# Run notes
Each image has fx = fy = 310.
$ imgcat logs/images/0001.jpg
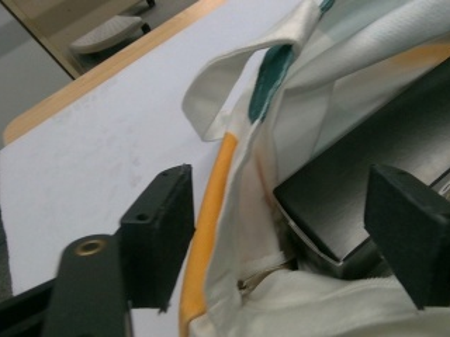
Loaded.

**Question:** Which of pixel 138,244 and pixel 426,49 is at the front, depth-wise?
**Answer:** Pixel 138,244.

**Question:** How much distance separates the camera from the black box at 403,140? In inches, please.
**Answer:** About 5.7 inches.

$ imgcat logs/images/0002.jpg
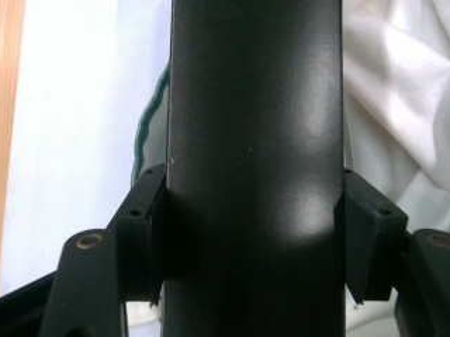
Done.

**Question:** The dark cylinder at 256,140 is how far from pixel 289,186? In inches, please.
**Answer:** About 0.6 inches.

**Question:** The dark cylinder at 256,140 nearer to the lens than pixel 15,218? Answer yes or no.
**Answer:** Yes.

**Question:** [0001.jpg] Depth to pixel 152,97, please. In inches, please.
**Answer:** About 13.1 inches.

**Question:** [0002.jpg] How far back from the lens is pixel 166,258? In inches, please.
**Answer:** About 3.4 inches.

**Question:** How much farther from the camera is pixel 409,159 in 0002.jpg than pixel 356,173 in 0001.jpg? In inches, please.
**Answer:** 2.5 inches.

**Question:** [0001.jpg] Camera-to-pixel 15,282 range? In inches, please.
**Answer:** About 9.7 inches.

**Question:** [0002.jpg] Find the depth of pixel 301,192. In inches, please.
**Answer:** About 3.4 inches.

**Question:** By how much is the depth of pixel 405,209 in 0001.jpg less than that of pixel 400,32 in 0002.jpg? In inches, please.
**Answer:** 4.4 inches.

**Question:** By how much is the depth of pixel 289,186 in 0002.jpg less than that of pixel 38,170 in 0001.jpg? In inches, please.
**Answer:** 9.4 inches.

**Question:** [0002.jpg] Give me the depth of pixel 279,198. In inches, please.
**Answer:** About 3.3 inches.

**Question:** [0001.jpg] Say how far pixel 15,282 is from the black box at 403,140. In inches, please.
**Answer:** About 11.4 inches.

